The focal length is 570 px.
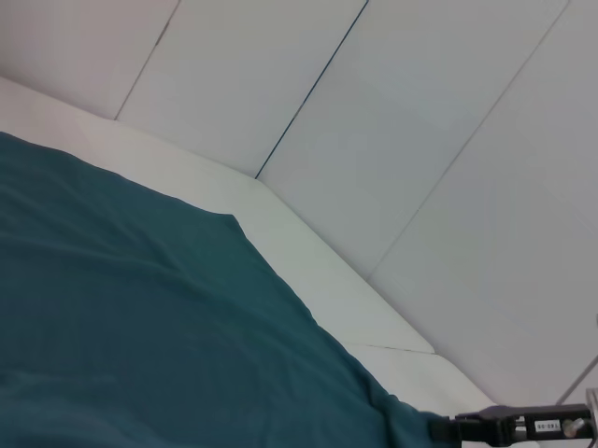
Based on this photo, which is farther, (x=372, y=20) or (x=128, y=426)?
(x=372, y=20)

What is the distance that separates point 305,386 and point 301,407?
39mm

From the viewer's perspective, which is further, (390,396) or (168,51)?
(168,51)

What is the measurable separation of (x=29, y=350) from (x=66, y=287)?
95mm

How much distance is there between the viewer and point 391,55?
1112 millimetres

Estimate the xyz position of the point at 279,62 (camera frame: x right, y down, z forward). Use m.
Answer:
(-0.026, -0.325, 1.119)

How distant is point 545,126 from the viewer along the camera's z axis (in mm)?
900

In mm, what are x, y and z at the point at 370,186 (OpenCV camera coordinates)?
(149, -79, 1097)

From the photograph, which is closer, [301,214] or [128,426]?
[128,426]

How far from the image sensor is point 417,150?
41.06 inches

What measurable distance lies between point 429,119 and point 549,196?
0.859ft

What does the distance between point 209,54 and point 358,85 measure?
317mm

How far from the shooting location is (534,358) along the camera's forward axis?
2.775 feet

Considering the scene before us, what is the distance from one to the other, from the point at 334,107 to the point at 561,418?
80.8cm

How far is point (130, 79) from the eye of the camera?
0.932 meters

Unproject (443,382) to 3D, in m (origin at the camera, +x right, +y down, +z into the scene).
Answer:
(0.214, 0.221, 0.816)

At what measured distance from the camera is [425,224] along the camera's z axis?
3.306 feet

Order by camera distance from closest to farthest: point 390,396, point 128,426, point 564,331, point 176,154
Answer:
point 128,426, point 390,396, point 564,331, point 176,154

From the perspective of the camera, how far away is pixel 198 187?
0.939 m

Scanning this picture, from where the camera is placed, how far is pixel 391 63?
110.9 cm

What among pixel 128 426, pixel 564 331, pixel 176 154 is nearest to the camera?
pixel 128 426

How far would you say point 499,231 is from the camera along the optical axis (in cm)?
91.8

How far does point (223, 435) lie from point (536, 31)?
826 mm
